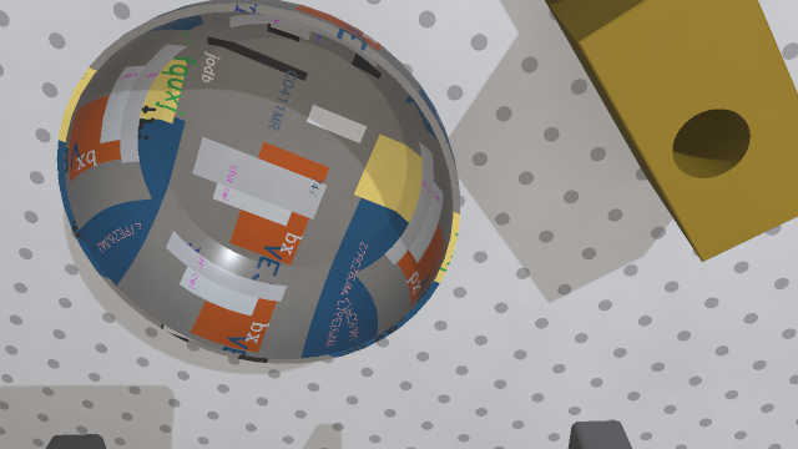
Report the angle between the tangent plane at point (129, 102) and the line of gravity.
36°

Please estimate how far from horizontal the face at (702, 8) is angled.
0°

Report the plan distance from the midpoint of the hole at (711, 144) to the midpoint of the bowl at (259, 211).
5.2 in

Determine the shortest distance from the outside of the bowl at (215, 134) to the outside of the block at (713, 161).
1.7 in

